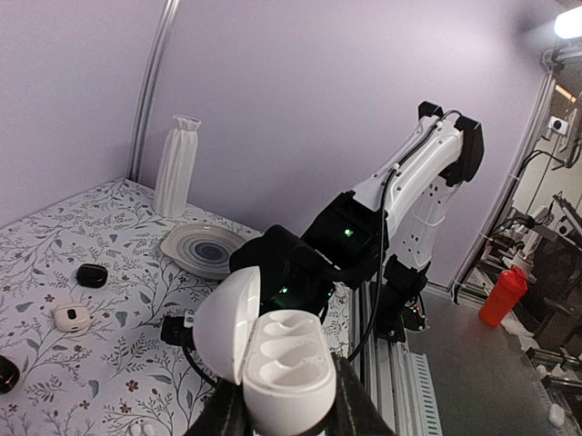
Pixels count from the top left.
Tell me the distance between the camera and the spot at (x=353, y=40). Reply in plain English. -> Close to 25.9 inches.
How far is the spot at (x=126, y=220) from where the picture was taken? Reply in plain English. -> The spot at (x=126, y=220) sits about 25.3 inches away.
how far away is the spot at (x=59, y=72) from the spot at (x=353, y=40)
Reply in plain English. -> Close to 26.1 inches.
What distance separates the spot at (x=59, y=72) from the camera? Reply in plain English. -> Maybe 18.3 inches.
